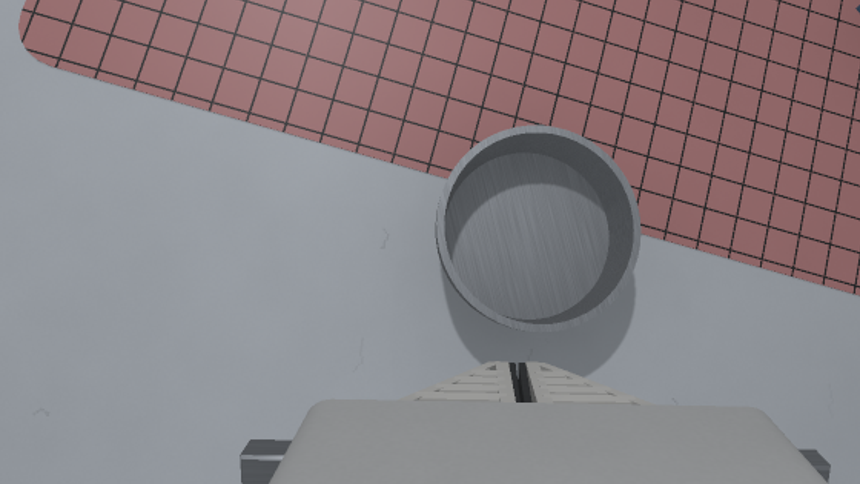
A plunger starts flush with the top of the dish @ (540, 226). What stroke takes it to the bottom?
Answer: 1.8 cm
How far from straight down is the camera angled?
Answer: 8 deg
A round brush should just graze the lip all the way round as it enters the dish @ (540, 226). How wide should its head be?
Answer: 5.6 cm
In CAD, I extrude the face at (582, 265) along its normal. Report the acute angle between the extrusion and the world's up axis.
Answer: 0 deg
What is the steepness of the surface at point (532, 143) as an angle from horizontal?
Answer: 85 deg
